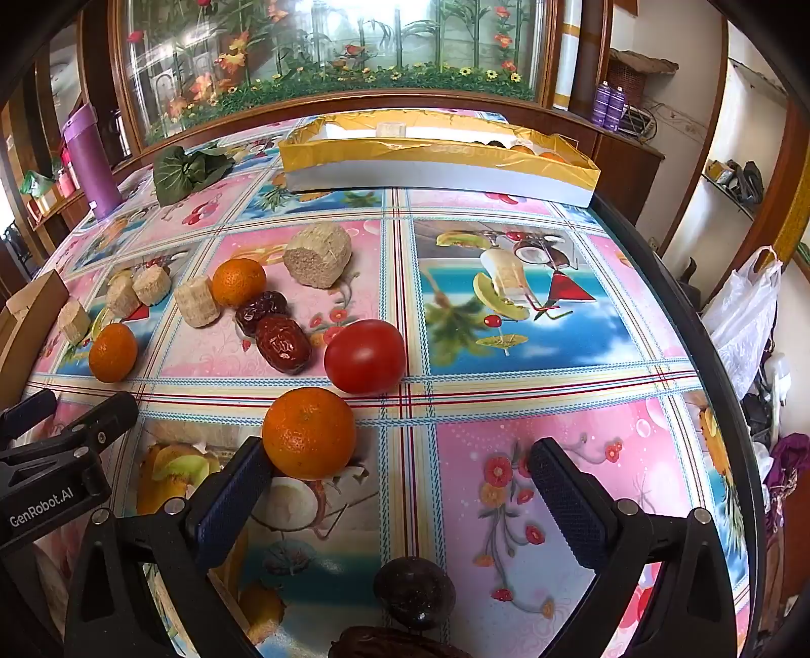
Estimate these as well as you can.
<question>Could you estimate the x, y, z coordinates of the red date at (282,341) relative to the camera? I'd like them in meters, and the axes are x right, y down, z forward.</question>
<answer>(-0.050, -0.003, 0.126)</answer>
